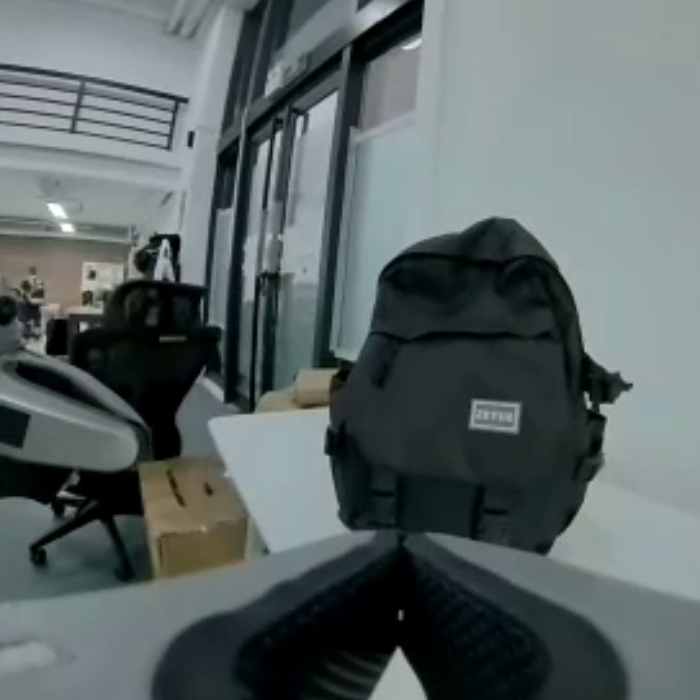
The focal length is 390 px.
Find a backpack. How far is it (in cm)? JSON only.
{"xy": [464, 418], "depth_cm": 39.2}
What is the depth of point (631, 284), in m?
0.74
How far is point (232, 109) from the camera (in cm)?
381.4
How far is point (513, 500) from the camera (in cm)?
36.1
